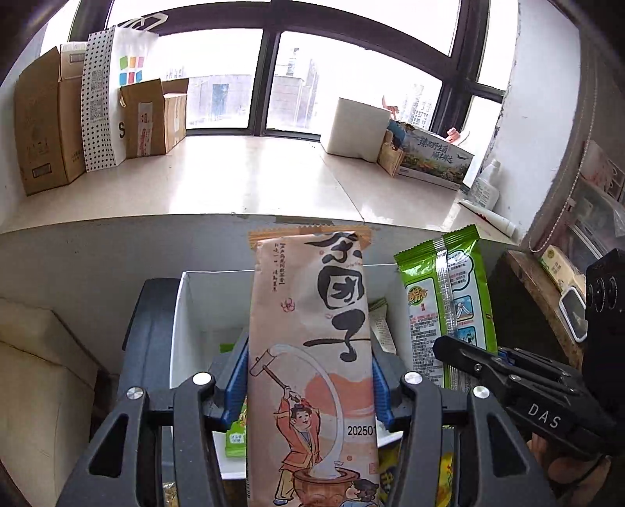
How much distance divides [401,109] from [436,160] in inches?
12.64

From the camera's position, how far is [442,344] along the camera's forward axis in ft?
0.477

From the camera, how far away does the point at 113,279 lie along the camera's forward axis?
1.136 ft

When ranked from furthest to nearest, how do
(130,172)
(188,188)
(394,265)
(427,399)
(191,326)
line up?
(130,172)
(188,188)
(394,265)
(191,326)
(427,399)

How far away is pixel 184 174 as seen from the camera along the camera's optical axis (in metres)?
0.410

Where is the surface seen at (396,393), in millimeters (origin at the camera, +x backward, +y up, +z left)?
(-75, -45, -32)

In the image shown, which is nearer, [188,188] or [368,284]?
[368,284]

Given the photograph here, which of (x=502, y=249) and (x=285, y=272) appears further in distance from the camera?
(x=502, y=249)

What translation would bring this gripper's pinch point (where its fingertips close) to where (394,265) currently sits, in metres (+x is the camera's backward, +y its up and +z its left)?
(-0.189, 0.042, -0.120)

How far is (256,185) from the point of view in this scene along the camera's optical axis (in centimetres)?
40.7

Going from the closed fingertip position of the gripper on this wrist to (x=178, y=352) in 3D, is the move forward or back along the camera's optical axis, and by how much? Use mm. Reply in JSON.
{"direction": "forward", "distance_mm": 55}

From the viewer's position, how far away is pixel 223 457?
19.5 centimetres

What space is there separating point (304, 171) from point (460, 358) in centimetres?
47.9

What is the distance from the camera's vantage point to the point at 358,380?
9.0 centimetres

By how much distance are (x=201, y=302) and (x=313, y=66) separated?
0.817 meters

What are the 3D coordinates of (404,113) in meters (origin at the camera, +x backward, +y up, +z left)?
(-0.756, 0.629, -0.383)

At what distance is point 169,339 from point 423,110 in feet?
3.651

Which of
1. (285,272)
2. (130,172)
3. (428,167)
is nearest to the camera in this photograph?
(285,272)

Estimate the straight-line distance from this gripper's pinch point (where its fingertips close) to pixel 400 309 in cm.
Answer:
24.3

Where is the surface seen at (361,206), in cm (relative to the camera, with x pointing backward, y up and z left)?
(-41.7, 11.7, -9.7)

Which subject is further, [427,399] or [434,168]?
[434,168]

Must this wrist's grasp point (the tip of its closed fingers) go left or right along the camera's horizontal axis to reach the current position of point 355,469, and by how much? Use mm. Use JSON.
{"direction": "right", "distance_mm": 19}

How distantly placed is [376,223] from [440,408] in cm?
35.0

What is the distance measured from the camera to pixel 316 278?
0.115m

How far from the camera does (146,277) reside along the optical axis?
36.0 cm

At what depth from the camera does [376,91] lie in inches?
26.96

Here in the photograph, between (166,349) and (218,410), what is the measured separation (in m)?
0.284
